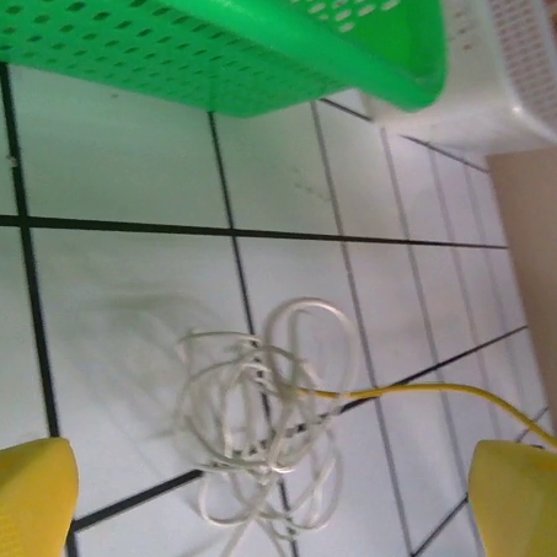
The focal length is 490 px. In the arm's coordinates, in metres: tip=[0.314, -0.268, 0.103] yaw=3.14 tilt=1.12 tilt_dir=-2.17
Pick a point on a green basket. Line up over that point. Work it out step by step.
Green basket: at (230, 51)
Where the gripper would land: (47, 468)
Gap right in the image ~ 0.008 m
Gap up in the image ~ 0.130 m
Image right, in the arm's axes = (cos(yaw), sin(yaw)) = (cos(3.14), sin(3.14)) = (-1.000, 0.002)
Image up, in the arm's axes = (-sin(yaw), cos(yaw)) = (-0.002, -1.000)
Move = gap right * image right + gap up * image up = 0.008 * (-1.000, 0.002) + 0.130 * (-0.002, -1.000) = (-0.008, -0.130) m
Goal = tip + move = (0.314, -0.268) + (-0.008, -0.130) = (0.306, -0.398) m
Distance to move = sqrt((-0.008)**2 + (-0.130)**2) = 0.130 m
Lined up before the move (within 0.02 m)? 0.130 >= 0.02, so no
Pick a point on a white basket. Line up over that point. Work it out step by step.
White basket: at (505, 100)
Where the gripper would land: (47, 468)
Gap right in the image ~ 0.199 m
Gap up in the image ~ 0.213 m
Image right, in the arm's axes = (cos(yaw), sin(yaw)) = (cos(3.14), sin(3.14)) = (-1.000, 0.002)
Image up, in the arm's axes = (-sin(yaw), cos(yaw)) = (-0.002, -1.000)
Move = gap right * image right + gap up * image up = 0.199 * (-1.000, 0.002) + 0.213 * (-0.002, -1.000) = (-0.199, -0.213) m
Goal = tip + move = (0.314, -0.268) + (-0.199, -0.213) = (0.115, -0.481) m
Distance to move = sqrt((-0.199)**2 + (-0.213)**2) = 0.291 m
Lined up before the move (within 0.02 m)? 0.291 >= 0.02, so no
